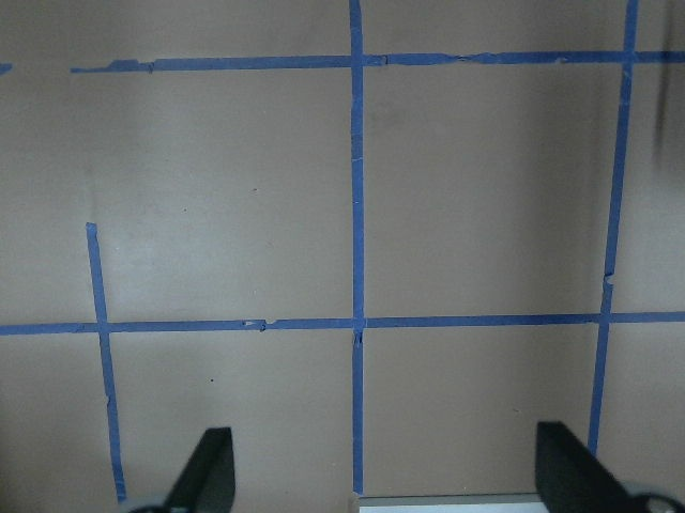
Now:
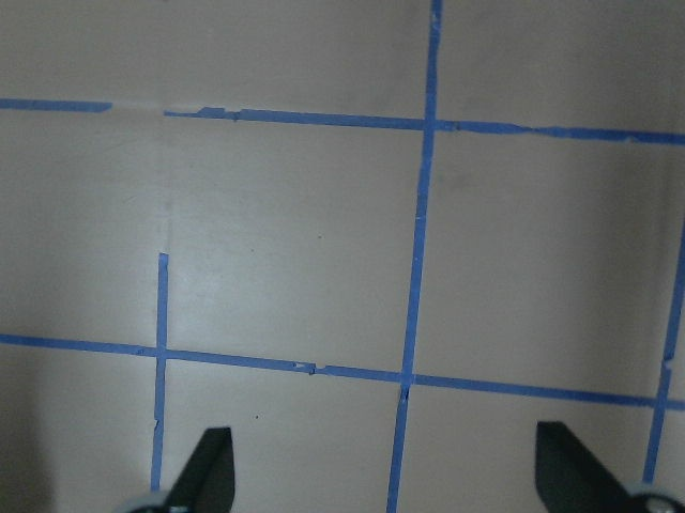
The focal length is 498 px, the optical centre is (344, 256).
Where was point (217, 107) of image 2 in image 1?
[129, 59]
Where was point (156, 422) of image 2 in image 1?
[108, 398]
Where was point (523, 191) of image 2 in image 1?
[458, 123]
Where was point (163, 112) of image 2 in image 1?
[69, 69]
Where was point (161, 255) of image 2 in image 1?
[88, 225]
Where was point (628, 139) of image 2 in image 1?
[556, 60]
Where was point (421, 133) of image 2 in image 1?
[349, 70]
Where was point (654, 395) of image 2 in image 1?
[598, 311]
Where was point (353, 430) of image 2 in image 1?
[312, 381]
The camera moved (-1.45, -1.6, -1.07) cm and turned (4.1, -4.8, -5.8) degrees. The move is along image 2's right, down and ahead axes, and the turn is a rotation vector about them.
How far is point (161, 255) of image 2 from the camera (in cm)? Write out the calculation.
In image 1: (88, 225)
Lens distortion: small
Corrected for the turn = (88, 225) rotated by (-4.1, 4.8, 5.8) degrees = (142, 239)
Parallax in x = 142 - 161 = -19 px
Pixels from centre = 142 - 344 = -202 px
Depth = (focal length * move right - pixels from centre * move ahead) / parallax = (498 * (-1.45) - (-202) * (-1.07)) / (-19) = (-722.1 - 216.14) / (-19) = -938.24 / (-19) = 49.4 cm
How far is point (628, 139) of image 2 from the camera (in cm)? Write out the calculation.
In image 1: (556, 60)
Lens distortion: small
Corrected for the turn = (556, 60) rotated by (-4.1, 4.8, 5.8) degrees = (619, 118)
Parallax in y = 118 - 139 = -21 px
Pixels from centre = 118 - 256 = -138 px
Depth = (focal length * move down - pixels from centre * move ahead) / parallax = (498 * (-1.6) - (-138) * (-1.07)) / (-21) = (-796.8 - 147.66) / (-21) = -944.46 / (-21) = 45.0 cm
